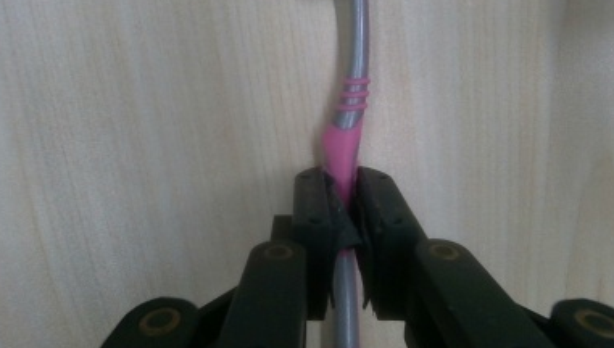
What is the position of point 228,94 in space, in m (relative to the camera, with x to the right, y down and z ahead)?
(-0.024, -0.024, 0.105)

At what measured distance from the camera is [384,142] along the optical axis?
4.46 inches

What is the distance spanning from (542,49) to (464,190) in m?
0.052

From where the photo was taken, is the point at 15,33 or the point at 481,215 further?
the point at 481,215

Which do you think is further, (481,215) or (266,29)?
(481,215)

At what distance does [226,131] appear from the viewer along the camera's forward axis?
107mm

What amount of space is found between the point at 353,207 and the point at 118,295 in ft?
0.271

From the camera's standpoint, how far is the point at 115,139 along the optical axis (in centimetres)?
10.4

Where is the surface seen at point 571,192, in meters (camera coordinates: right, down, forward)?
(0.095, 0.007, 0.124)

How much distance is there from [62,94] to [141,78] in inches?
0.90

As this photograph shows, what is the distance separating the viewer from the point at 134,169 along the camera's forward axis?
10.6 cm

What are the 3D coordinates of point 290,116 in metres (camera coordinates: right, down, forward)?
(-0.005, -0.018, 0.108)

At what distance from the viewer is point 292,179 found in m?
0.111

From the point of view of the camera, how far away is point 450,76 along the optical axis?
0.365 ft

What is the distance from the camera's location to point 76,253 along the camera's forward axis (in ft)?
0.360

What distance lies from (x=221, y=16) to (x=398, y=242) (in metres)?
0.079

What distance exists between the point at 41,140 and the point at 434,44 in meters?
0.122

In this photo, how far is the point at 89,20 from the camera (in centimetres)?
9.7

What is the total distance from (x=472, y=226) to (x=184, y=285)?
10.1 cm

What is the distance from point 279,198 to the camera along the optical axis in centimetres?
11.3
